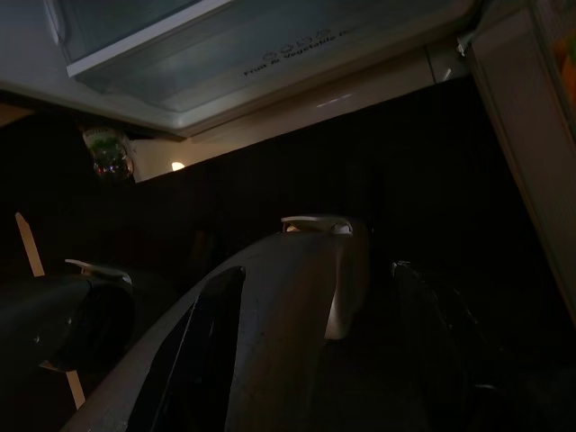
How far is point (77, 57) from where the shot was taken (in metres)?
0.387

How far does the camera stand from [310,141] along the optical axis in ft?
2.066

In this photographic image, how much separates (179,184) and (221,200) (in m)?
0.093

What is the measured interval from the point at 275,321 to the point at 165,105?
0.490 meters

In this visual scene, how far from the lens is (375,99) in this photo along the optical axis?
598 mm

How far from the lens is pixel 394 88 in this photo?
59.1 cm

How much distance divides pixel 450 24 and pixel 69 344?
60.2 centimetres

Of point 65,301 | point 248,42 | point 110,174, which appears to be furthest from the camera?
point 110,174

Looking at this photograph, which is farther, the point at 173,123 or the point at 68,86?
the point at 173,123

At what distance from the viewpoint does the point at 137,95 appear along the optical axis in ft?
1.616

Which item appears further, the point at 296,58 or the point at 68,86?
the point at 296,58

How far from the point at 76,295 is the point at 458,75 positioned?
1.939 ft

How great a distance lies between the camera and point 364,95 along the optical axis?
0.602 meters

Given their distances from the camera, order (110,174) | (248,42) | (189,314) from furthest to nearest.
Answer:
(110,174) → (248,42) → (189,314)

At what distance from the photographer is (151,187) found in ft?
2.358

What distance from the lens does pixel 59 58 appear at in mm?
376

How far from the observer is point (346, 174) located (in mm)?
619

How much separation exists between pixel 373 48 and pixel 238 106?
224mm

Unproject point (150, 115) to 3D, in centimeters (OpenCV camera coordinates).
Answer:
(-20.3, -14.0, 53.5)

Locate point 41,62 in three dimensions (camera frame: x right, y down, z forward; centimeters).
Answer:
(-24.1, -14.5, 35.5)

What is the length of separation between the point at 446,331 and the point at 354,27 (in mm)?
494

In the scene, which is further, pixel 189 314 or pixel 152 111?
pixel 152 111

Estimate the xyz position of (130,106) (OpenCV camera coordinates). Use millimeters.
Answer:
(-212, -140, 489)
